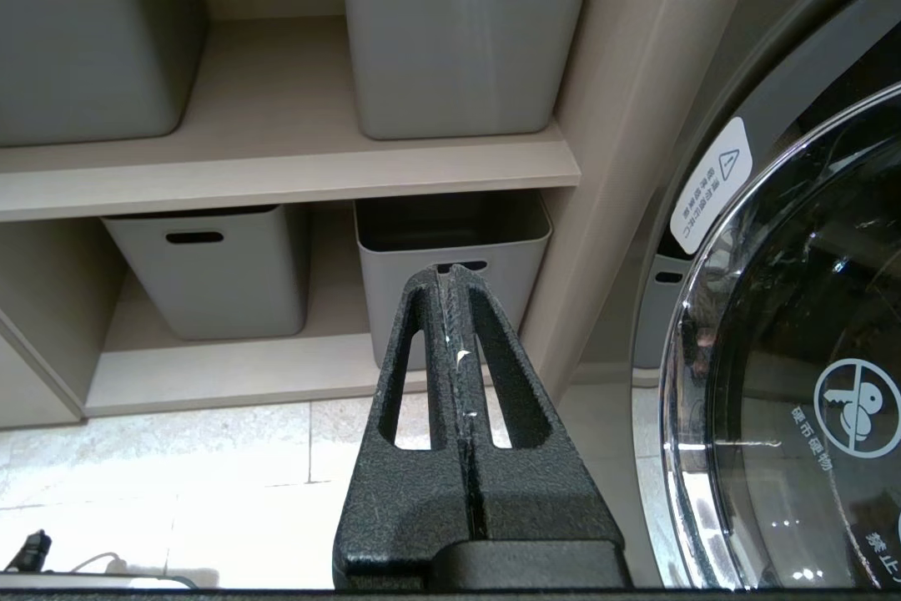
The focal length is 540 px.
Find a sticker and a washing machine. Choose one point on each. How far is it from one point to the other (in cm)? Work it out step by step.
Sticker: at (722, 172), depth: about 34.2 cm
Washing machine: at (782, 347), depth: about 37.4 cm
Difference in the image plane: about 13.0 cm
Depth difference = 37.4 - 34.2 = 3.2 cm
Straight-line distance = sqrt(difference in the image plane^2 + depth difference^2) = sqrt(13.0^2 + 3.2^2) = 13.4 cm
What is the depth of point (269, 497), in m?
0.802
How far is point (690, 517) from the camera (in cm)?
43.5
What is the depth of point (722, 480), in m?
0.424
